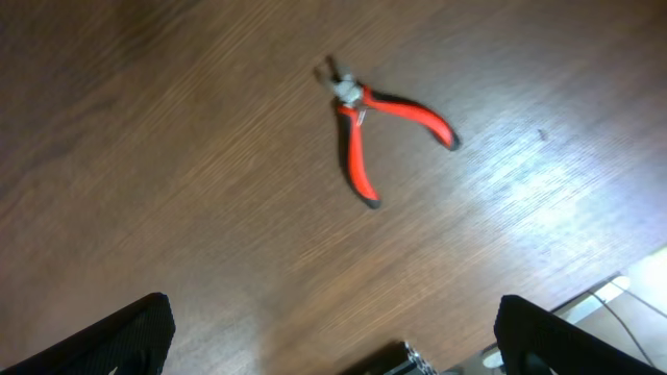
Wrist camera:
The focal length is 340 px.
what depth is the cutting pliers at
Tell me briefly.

Roughly 231mm.

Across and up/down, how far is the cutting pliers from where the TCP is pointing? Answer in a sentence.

Move the gripper 19mm right and 30mm up.

